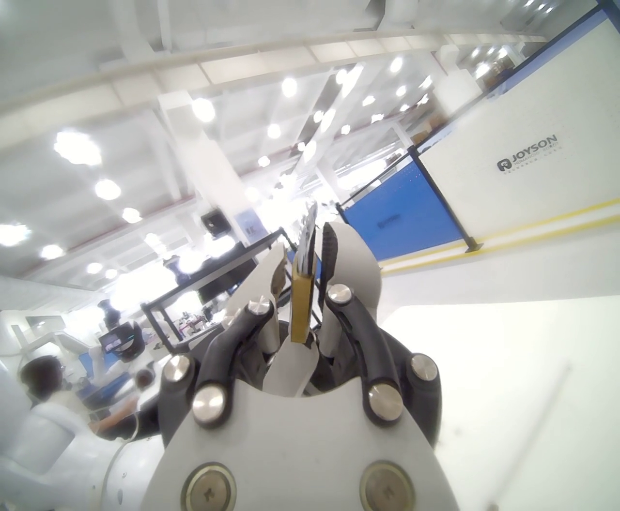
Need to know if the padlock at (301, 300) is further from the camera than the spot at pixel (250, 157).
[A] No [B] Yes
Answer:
A
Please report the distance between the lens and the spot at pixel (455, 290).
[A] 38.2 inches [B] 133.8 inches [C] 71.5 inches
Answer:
C
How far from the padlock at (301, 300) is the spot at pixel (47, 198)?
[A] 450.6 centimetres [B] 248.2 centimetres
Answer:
A
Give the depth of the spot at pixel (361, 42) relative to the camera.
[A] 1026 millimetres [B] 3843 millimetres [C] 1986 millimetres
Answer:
B
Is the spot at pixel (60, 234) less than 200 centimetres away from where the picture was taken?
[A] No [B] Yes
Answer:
A
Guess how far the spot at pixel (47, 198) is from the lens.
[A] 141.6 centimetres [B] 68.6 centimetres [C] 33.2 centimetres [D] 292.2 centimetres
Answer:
D
